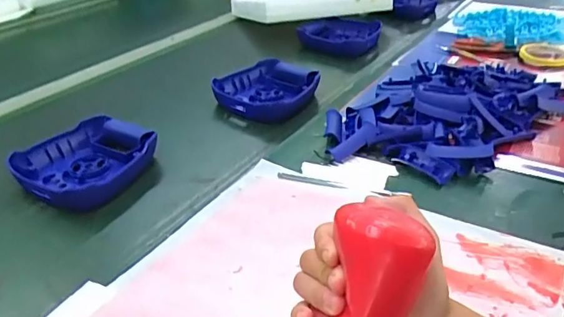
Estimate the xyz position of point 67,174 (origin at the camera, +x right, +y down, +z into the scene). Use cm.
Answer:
(-30.2, 2.2, 67.9)

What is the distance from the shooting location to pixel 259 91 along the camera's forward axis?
86.8 centimetres

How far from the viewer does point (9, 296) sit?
50.7 cm

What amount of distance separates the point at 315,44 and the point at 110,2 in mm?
1009

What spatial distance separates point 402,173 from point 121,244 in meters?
0.37

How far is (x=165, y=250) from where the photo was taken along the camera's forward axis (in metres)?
0.53

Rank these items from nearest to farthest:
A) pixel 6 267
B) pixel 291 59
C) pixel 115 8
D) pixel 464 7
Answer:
pixel 6 267 → pixel 291 59 → pixel 464 7 → pixel 115 8

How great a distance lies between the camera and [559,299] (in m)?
0.46

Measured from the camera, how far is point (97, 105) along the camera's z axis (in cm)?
106.9

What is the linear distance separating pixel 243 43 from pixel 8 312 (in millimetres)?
760

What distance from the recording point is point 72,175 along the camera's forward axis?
0.68 meters

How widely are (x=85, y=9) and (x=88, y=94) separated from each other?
0.83m

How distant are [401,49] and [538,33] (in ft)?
0.92

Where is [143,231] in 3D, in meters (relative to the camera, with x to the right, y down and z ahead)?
(-0.169, 0.089, 0.590)

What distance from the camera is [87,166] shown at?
0.69 meters

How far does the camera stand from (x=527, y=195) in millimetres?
598

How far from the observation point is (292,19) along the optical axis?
1144mm

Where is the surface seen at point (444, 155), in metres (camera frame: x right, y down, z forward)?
(0.214, -0.004, 0.635)

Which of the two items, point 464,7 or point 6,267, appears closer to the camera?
point 6,267

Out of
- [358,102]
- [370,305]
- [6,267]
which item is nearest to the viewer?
[370,305]

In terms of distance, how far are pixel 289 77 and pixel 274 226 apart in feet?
1.27

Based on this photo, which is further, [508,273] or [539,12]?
[539,12]
